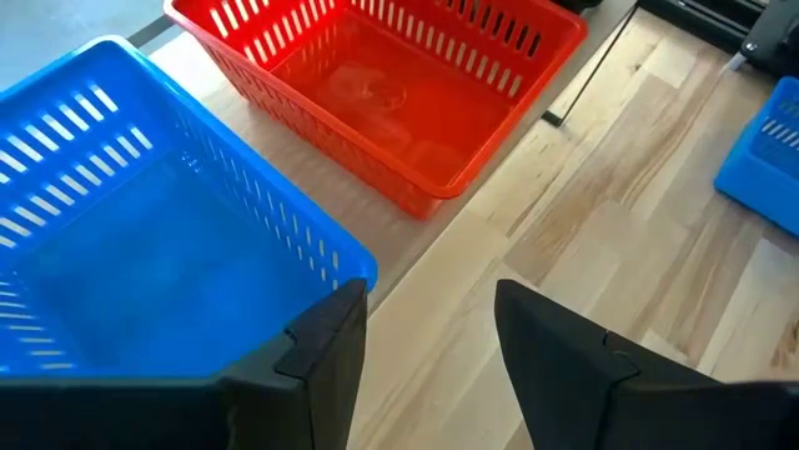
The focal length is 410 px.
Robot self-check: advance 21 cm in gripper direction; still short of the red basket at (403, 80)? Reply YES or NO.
NO.

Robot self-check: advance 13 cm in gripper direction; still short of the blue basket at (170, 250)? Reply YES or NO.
NO.

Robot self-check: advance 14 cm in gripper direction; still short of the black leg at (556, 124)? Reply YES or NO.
YES.

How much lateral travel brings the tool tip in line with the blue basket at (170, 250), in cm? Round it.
12 cm left.

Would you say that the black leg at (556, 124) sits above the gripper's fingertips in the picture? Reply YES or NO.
YES.

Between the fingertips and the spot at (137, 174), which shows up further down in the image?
The fingertips.

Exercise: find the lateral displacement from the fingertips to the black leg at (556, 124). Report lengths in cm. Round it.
14 cm right.

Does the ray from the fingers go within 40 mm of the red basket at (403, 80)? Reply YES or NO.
NO.

